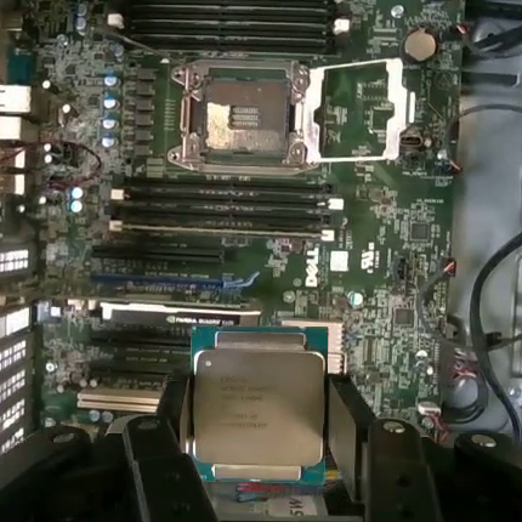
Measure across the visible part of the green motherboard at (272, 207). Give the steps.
True span ≈ 28.4 cm
Endpoints: (40, 207), (452, 207)
Span in pixels = 452 - 40 = 412 px
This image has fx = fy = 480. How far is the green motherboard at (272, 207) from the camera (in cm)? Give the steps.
Depth = focal length * true span / span in pixels = 480 * 28.4 / 412 = 33.1 cm
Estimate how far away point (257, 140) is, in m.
0.325
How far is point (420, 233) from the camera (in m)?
0.327
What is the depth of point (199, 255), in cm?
32.4
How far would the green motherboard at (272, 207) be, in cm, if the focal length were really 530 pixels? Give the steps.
Depth = focal length * true span / span in pixels = 530 * 28.4 / 412 = 36.5 cm
